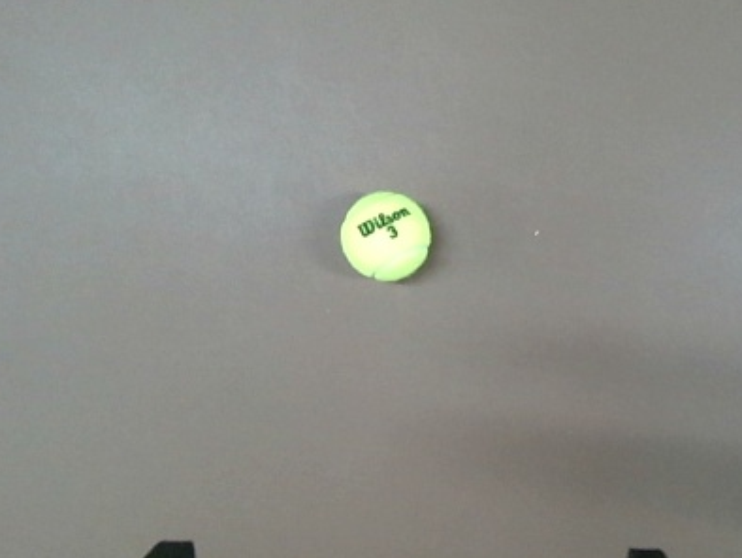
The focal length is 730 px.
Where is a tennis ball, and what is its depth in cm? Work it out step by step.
Position in the image: (387, 236)
Edges: (339, 236), (432, 236)
Span in the image = 432 − 339 = 93 px
Real span ≈ 7.0 cm
Depth = focal length × real span ÷ span in the image = 730 × 7.0 ÷ 93 = 54.9 cm
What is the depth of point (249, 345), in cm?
60.7
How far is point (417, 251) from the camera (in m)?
0.552
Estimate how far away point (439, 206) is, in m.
0.602
